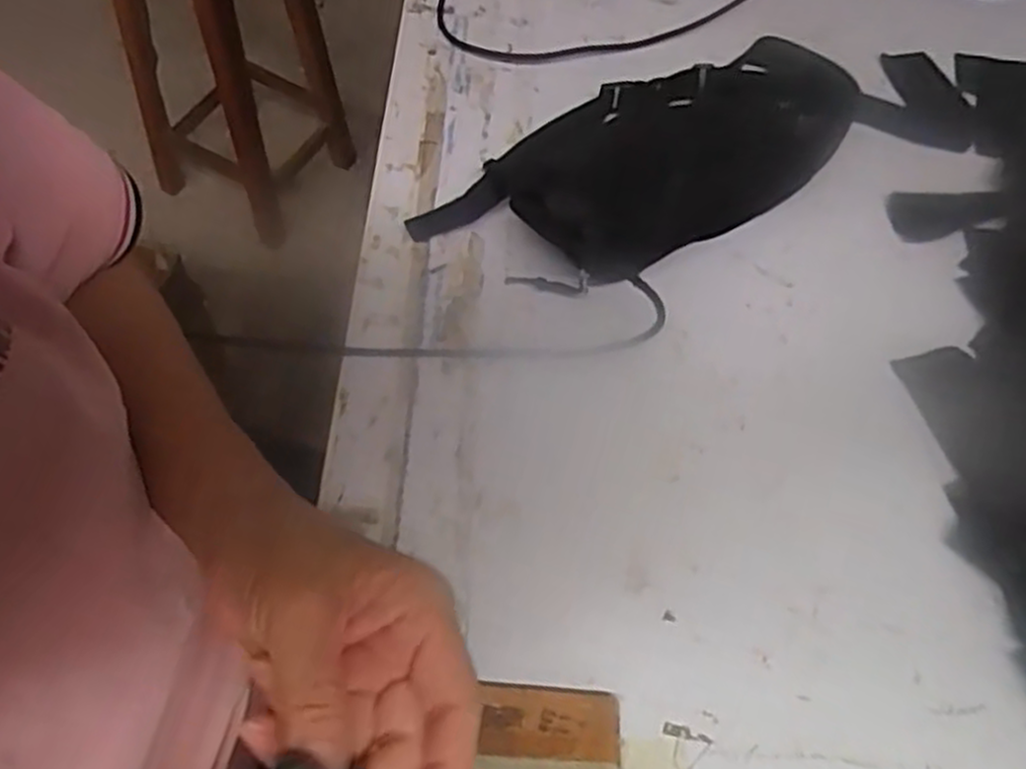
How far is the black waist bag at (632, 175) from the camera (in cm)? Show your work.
Edges: (414, 241), (804, 47)
Actual size ≈ 32.0 cm
Size in the image = √((804 − 414)² + (241 − 47)²) = 436 px
Focal length ≈ 770 px
Depth = focal length × actual size ÷ size in the image = 770 × 32.0 ÷ 436 = 56.5 cm
